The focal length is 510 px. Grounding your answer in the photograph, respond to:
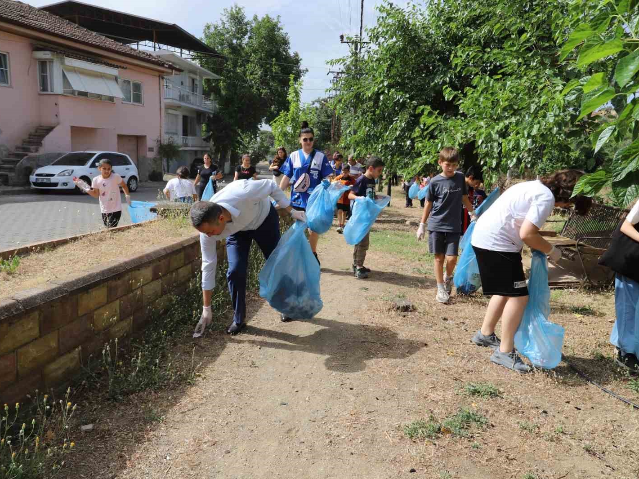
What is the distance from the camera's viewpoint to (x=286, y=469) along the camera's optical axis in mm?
2652

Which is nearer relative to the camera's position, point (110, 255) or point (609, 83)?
point (609, 83)

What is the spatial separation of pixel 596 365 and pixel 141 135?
77.4 feet

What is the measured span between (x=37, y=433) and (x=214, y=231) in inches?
64.6

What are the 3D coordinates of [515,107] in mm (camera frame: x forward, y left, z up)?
(6354, -2467, 1670)

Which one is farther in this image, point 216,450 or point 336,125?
point 336,125

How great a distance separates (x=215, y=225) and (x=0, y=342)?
1502 mm

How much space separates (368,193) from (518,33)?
3585 mm

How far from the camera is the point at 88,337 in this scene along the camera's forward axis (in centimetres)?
335

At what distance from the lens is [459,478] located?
2569mm

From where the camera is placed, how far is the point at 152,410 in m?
3.15

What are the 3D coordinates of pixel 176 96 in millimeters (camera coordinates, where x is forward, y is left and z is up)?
(33913, 9519, 9541)

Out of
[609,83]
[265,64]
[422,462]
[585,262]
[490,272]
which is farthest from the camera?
[265,64]

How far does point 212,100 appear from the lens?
39588mm

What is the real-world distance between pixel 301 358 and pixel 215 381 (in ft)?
2.45

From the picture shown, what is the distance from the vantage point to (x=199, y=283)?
5.07 m

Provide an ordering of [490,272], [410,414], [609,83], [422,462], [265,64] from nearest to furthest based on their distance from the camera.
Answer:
1. [609,83]
2. [422,462]
3. [410,414]
4. [490,272]
5. [265,64]

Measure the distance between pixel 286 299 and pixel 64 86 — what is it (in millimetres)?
18191

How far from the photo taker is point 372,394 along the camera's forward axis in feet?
11.3

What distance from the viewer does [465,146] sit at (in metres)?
10.5

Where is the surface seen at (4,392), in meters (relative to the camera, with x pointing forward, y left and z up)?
(2.66, 1.64, -0.80)

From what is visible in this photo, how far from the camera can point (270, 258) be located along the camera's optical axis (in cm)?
436

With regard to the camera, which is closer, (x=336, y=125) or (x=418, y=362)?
(x=418, y=362)
